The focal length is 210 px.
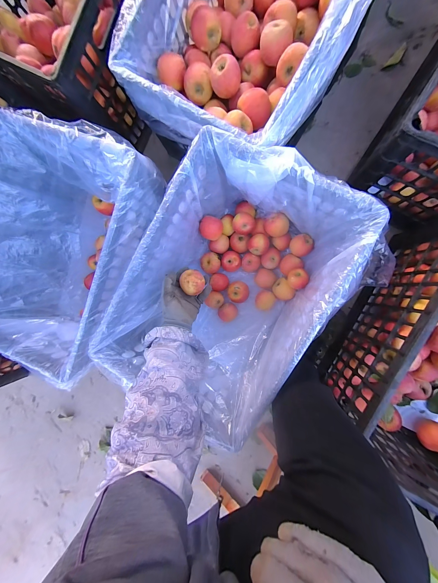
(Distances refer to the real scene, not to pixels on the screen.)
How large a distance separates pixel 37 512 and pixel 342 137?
159.8 cm

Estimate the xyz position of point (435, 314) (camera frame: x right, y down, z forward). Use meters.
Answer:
(0.327, 0.035, 0.321)

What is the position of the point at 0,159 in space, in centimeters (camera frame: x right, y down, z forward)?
(-48.7, -29.4, 47.3)

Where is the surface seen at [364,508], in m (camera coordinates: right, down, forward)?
(0.133, 0.198, 0.193)

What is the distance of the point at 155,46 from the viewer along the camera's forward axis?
17.71 inches

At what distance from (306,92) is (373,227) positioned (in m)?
0.25

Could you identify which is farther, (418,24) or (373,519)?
(418,24)

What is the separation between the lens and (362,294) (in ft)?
1.90

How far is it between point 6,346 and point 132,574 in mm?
508

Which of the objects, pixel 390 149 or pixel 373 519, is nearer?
pixel 373 519

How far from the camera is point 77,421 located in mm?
757

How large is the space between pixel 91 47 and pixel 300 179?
52.6 centimetres

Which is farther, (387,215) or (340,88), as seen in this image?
(340,88)

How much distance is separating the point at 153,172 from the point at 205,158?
130 millimetres

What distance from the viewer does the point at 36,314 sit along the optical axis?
62.5 centimetres

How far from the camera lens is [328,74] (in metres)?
0.35

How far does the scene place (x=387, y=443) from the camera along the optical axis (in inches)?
18.16

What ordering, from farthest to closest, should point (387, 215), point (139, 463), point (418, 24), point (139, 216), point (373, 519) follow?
point (418, 24) → point (139, 216) → point (387, 215) → point (139, 463) → point (373, 519)

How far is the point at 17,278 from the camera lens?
553 millimetres

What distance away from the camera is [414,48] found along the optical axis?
21.37 inches

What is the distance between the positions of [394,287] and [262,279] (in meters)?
0.29

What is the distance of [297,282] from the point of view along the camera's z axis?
512 mm

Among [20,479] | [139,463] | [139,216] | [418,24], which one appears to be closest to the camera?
[139,463]
